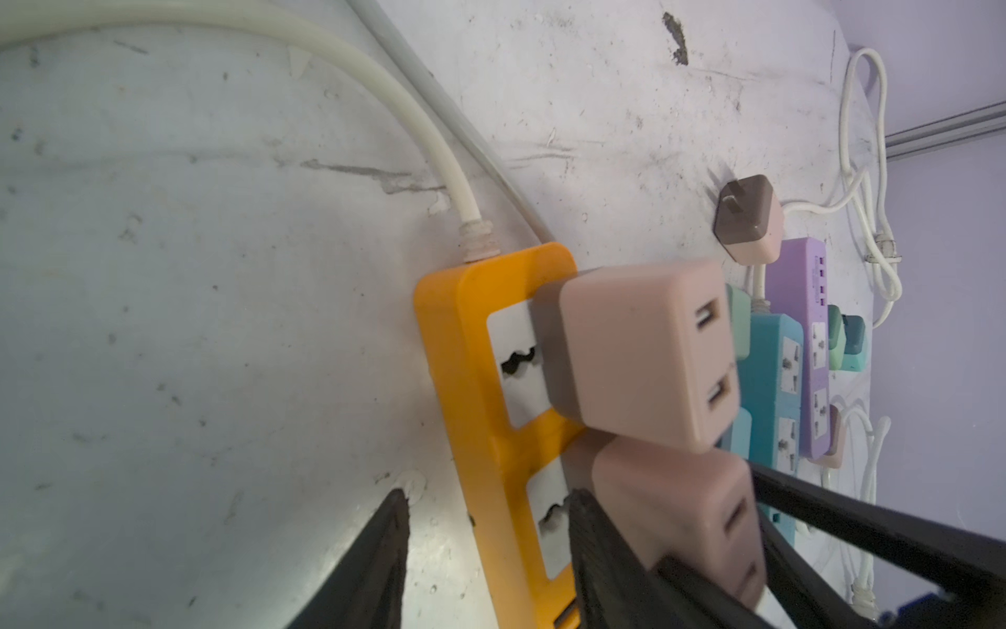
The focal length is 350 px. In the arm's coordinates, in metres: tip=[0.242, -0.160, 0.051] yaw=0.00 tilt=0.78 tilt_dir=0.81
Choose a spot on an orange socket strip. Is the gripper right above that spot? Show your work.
Orange socket strip: at (478, 381)
Spot straight below the gripper: (432, 471)
Gap right in the image ~ -0.001 m
Gap up in the image ~ 0.033 m
Image right, in the arm's axes = (cos(yaw), sin(yaw)) = (cos(0.00), sin(0.00)) = (1.000, 0.000)
Image up, in the arm's axes = (-sin(yaw), cos(yaw)) = (0.000, 1.000)
Move = gap right * image right + gap up * image up = -0.001 * (1.000, 0.000) + 0.033 * (0.000, 1.000) = (-0.001, 0.033) m
New position = tip + move = (0.242, -0.160) + (-0.001, 0.033) = (0.241, -0.127) m
Length of the move = sqrt((-0.001)**2 + 0.033**2) = 0.033 m
Lined up (within 0.02 m)? 0.033 >= 0.02, so no
